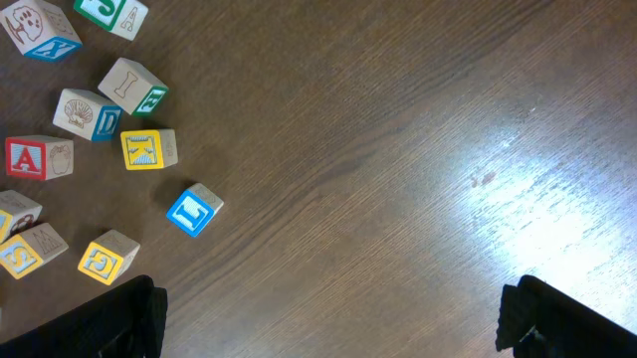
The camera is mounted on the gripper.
Q: The cube @ <38, 153> lands on which side, left or right, if the image is flipped top-to-bottom?
A: Left
Q: To centre the cube @ <38, 153> in the next shot, should the wrist yaw right or left?
A: Left
Q: With y measured upward from the image's bottom edge, is the y of the cube @ <38, 153> less than the y of the yellow block @ <101, 264>?
A: No
